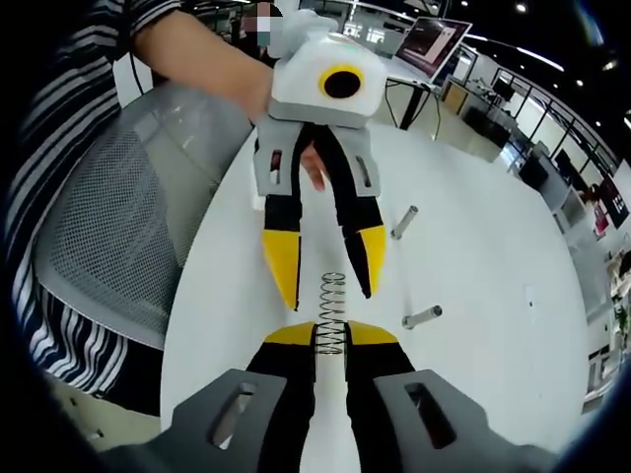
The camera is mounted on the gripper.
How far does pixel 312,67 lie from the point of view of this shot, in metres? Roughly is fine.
0.09 metres

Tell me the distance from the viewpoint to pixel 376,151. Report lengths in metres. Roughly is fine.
0.40 metres

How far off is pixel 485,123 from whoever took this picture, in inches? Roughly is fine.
122 inches

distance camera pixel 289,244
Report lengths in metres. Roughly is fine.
0.12 metres

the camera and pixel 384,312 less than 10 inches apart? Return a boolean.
true

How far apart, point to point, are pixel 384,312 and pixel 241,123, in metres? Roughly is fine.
0.43 metres

